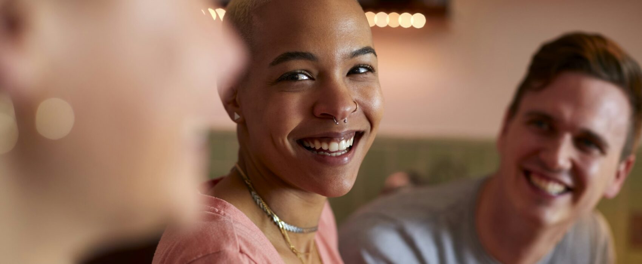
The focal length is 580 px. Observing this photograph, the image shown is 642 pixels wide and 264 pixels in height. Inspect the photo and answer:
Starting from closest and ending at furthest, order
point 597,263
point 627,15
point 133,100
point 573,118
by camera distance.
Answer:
point 133,100
point 573,118
point 597,263
point 627,15

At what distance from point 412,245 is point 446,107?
4.63ft

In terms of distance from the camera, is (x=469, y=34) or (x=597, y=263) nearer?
(x=597, y=263)

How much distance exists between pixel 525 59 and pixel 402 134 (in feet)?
2.61

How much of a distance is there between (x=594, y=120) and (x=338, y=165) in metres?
0.93

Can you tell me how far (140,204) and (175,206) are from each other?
14 mm

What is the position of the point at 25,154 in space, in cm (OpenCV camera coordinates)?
(-12, 1, 24)

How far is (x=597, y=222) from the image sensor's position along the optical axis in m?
1.88

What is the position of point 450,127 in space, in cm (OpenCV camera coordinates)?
(65, -2, 288)

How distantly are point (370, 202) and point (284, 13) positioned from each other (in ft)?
3.62

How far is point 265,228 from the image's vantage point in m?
0.91

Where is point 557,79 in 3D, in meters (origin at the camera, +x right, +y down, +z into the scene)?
(0.63, -0.14, 1.53)

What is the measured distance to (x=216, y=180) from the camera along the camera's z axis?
3.45 ft

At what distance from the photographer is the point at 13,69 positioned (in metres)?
0.23

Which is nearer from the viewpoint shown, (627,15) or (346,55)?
(346,55)

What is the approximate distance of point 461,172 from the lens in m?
2.48

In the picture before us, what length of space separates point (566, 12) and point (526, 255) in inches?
62.6

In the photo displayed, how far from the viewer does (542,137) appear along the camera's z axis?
1520 millimetres

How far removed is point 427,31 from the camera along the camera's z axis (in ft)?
9.15

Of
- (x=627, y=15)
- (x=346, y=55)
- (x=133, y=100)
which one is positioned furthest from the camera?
(x=627, y=15)

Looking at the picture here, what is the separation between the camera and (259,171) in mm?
923

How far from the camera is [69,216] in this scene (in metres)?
0.24

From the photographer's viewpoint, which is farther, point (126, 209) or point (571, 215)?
point (571, 215)
